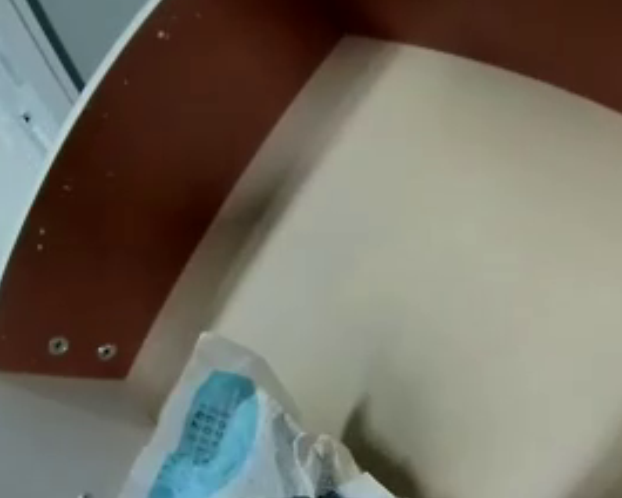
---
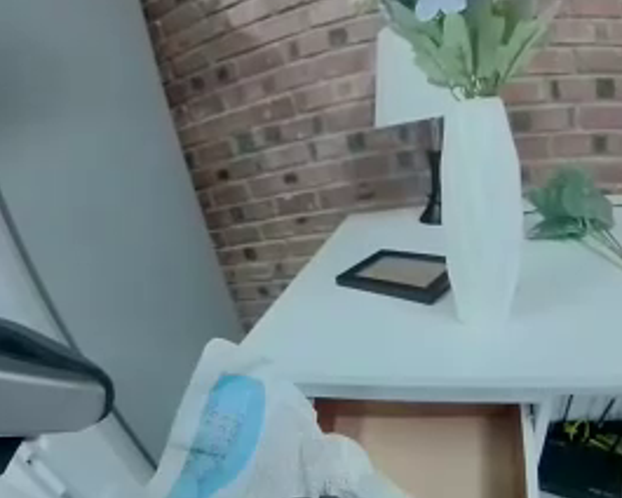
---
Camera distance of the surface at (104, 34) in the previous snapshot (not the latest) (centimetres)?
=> 43.3 centimeters.
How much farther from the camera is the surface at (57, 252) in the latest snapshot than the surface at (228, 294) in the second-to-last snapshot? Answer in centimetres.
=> 33.7 centimeters.
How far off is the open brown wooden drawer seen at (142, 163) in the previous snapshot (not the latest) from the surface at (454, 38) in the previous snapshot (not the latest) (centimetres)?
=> 17.0 centimeters.
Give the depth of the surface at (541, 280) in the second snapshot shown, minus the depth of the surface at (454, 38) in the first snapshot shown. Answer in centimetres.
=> 21.6 centimeters.
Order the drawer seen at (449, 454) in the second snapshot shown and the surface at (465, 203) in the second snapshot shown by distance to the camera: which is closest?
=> The surface at (465, 203) in the second snapshot shown.
